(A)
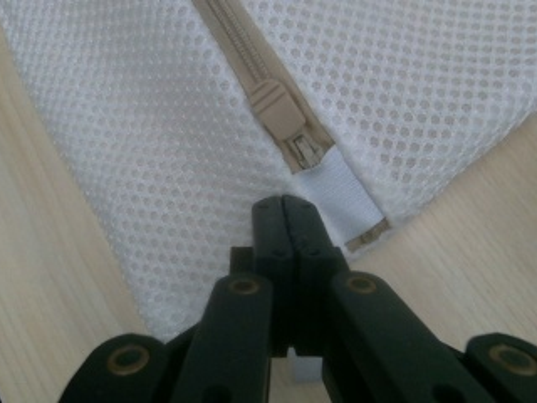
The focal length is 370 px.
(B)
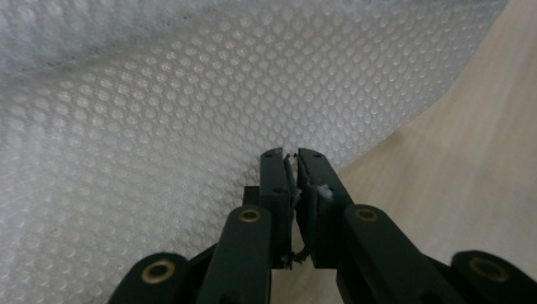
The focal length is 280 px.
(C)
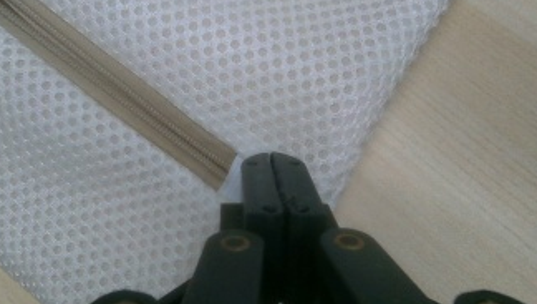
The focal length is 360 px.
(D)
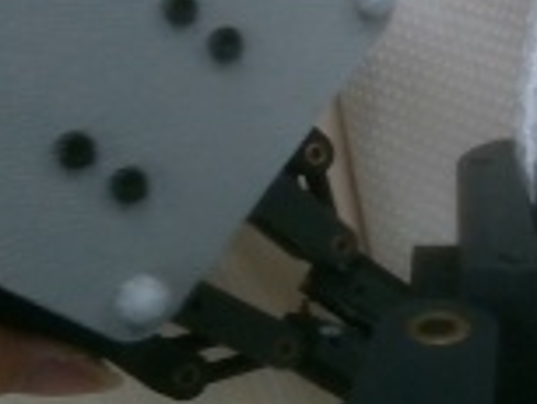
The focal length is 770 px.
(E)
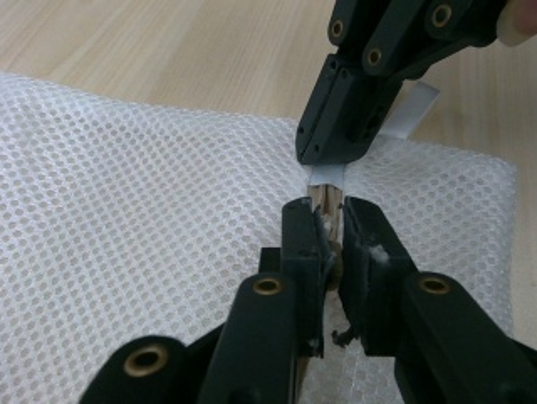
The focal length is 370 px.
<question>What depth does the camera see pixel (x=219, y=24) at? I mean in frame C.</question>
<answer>roughly 11.2cm</answer>
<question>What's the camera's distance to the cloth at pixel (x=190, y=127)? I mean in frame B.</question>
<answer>roughly 8.4cm</answer>
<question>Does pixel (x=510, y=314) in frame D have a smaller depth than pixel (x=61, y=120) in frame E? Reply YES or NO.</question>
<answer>YES</answer>
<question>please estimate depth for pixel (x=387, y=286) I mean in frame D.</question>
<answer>roughly 18.9cm</answer>
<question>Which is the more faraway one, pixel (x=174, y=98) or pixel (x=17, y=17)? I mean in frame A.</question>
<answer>pixel (x=17, y=17)</answer>
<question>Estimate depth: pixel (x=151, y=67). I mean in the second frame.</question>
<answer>roughly 8.1cm</answer>
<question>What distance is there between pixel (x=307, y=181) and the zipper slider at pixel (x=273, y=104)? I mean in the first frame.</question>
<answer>roughly 2.4cm</answer>
